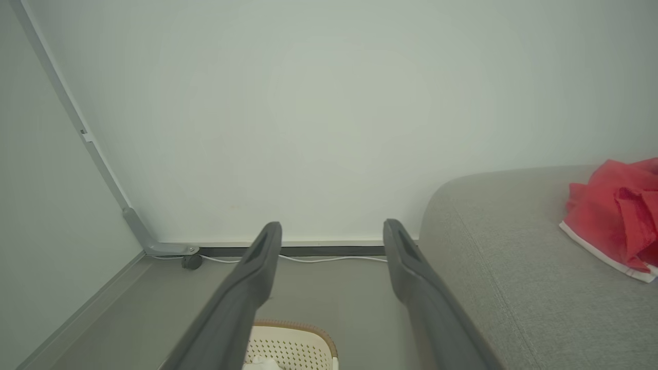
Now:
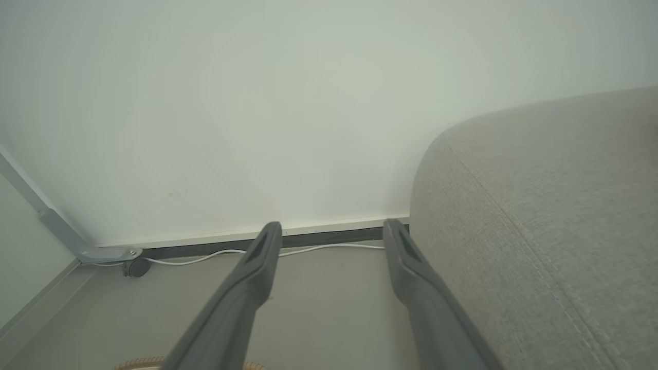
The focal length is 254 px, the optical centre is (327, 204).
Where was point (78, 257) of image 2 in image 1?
[145, 249]
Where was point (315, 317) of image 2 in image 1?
[341, 310]
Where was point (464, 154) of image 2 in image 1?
[456, 202]
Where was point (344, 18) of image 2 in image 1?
[383, 99]
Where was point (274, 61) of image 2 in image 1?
[330, 121]
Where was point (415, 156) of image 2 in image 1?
[425, 194]
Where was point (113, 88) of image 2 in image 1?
[209, 127]
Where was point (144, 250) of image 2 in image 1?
[200, 248]
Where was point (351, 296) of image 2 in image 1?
[369, 297]
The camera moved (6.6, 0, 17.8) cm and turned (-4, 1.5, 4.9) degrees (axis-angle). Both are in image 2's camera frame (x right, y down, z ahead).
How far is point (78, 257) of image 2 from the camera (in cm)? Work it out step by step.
Same point in image 1: (145, 249)
Lens distortion: too large to triangulate
Depth ~ 73.5 cm
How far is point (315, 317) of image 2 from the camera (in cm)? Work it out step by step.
Same point in image 1: (341, 310)
Lens distortion: small
Without the rotation = (341, 310) rotated by (4, -1.5, -4.9) degrees = (342, 288)
Shift in y = 288 - 317 = -29 px
Pixels from centre = 288 - 204 = 84 px
Depth = (focal length * move down - pixels from centre * move ahead) / shift = (254 * 0 - 84 * 17.8) / (-29) = (0 - 1495.2) / (-29) = -1495.2 / (-29) = 51.6 cm
